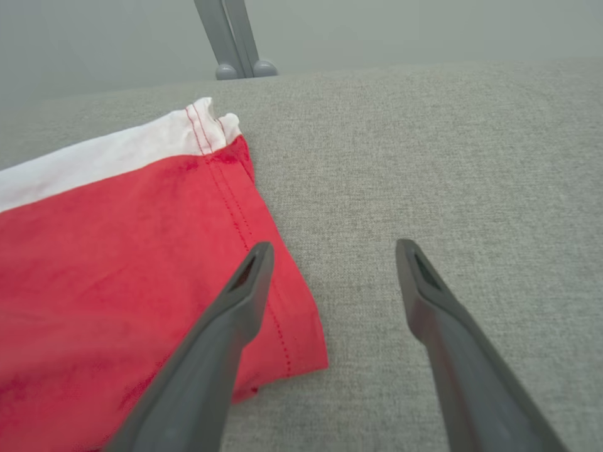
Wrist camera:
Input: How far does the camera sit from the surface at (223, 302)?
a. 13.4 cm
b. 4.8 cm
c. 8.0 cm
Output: c
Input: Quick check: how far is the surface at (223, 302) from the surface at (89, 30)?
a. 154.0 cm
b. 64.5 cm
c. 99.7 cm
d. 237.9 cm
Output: b
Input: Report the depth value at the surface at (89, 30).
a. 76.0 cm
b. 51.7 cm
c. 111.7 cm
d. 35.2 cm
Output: b
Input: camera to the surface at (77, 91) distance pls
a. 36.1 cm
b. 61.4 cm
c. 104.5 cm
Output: b
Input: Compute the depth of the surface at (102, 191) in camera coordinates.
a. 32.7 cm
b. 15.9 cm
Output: b
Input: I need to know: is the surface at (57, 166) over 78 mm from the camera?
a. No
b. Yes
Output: b
